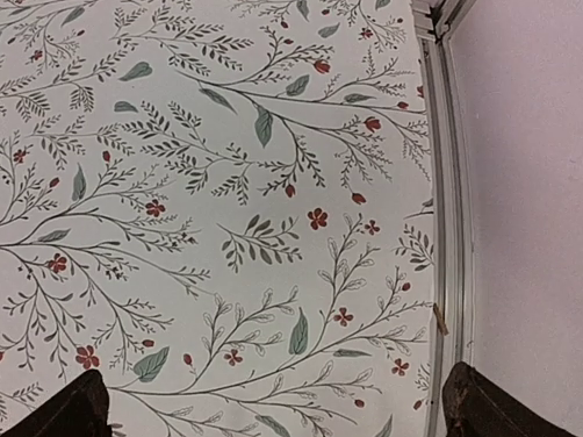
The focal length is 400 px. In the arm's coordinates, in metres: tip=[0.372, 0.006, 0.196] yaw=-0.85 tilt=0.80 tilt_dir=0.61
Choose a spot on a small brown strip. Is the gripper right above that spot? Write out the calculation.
Small brown strip: at (436, 308)
Spot straight below the gripper: (246, 357)
Gap right in the picture ~ 0.154 m
Gap up in the picture ~ 0.030 m
Picture right, in the arm's axes = (cos(yaw), sin(yaw)) = (cos(-0.85), sin(-0.85)) = (0.660, -0.751)
Picture up, in the arm's axes = (-sin(yaw), cos(yaw)) = (0.751, 0.660)
Move = gap right * picture right + gap up * picture up = 0.154 * (0.660, -0.751) + 0.030 * (0.751, 0.660) = (0.124, -0.096) m
New position = tip + move = (0.372, 0.006) + (0.124, -0.096) = (0.496, -0.090) m
Distance to move = sqrt(0.124**2 + (-0.096)**2) = 0.157 m
Lined up (within 0.02 m)? 0.157 >= 0.02, so no
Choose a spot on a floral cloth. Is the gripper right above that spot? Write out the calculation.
Floral cloth: at (165, 147)
Spot straight below the gripper: (246, 357)
Gap right in the picture ~ -0.067 m
Gap up in the picture ~ 0.165 m
Picture right, in the arm's axes = (cos(yaw), sin(yaw)) = (cos(-0.85), sin(-0.85)) = (0.660, -0.751)
Picture up, in the arm's axes = (-sin(yaw), cos(yaw)) = (0.751, 0.660)
Move = gap right * picture right + gap up * picture up = -0.067 * (0.660, -0.751) + 0.165 * (0.751, 0.660) = (0.080, 0.159) m
New position = tip + move = (0.372, 0.006) + (0.080, 0.159) = (0.452, 0.165) m
Distance to move = sqrt(0.080**2 + 0.159**2) = 0.178 m
Lined up (within 0.02 m)? 0.178 >= 0.02, so no
